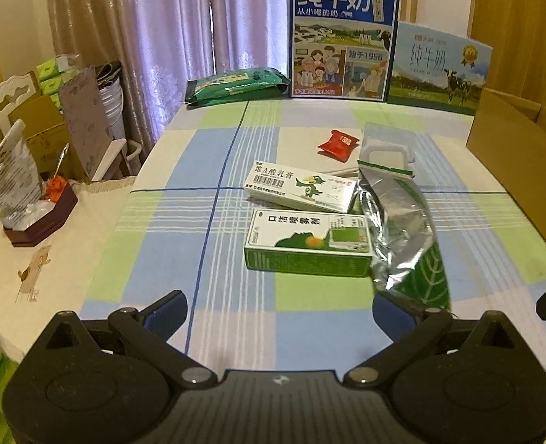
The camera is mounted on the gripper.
What's the distance to the spot at pixel (x=168, y=7) from the camera position? Use meters. No need to be exact. Digits only.
1.08
What's the depth of the tablecloth @ (x=226, y=217) in this frame? Use meters. No need to be exact. Digits only.
0.32
i need the depth for the spot at pixel (x=193, y=44)
Use meters. No need to be exact. Digits only.
1.24
Nearer to camera: the spot at pixel (x=180, y=113), or the spot at pixel (x=270, y=246)?
spot at pixel (x=270, y=246)
How far from the camera would you say the spot at pixel (x=479, y=70) is? Use meters. No need to be exact. Digits only.
0.48
What's the distance from my viewpoint to the spot at pixel (x=258, y=103)? Use meters. No need to be exact. Digits only.
0.56
Would you say the spot at pixel (x=131, y=115) lies more than 0.8 metres from where the camera is?
Yes
